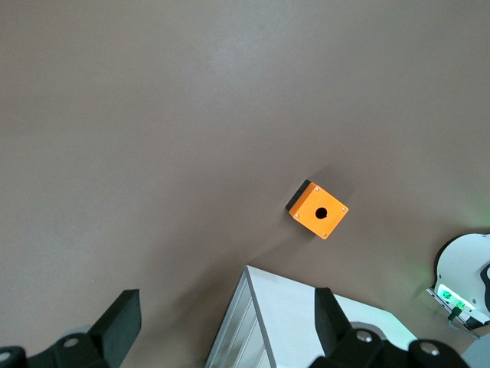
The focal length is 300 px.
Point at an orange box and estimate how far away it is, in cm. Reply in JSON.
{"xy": [314, 207], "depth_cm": 52.1}
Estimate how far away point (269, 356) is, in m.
0.35
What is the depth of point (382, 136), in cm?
57.0
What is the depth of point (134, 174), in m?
0.54
